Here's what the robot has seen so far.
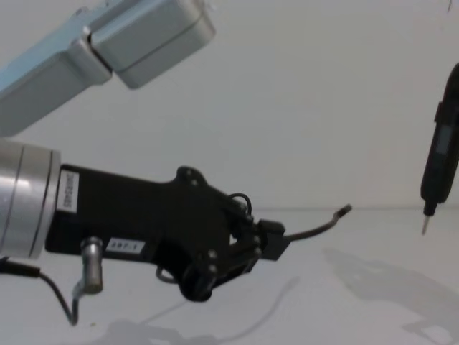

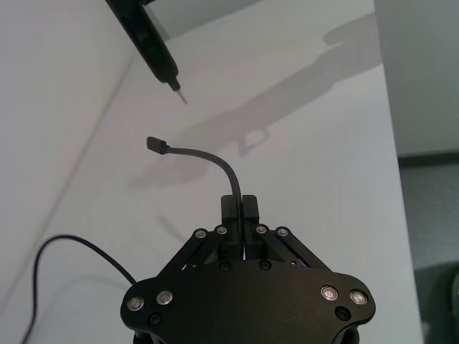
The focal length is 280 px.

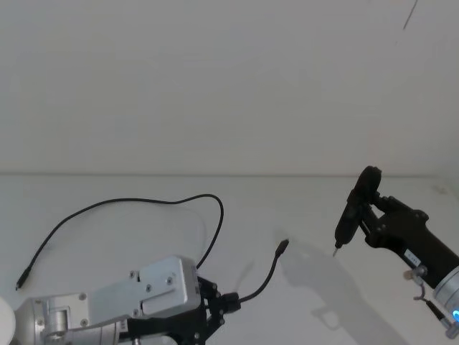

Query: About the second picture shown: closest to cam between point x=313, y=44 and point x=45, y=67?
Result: Point x=313, y=44.
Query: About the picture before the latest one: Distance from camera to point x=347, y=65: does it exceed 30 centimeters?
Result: Yes.
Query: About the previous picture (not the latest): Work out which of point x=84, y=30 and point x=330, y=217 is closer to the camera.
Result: Point x=330, y=217.
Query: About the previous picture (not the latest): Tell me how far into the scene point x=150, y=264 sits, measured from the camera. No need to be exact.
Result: 32 centimeters.
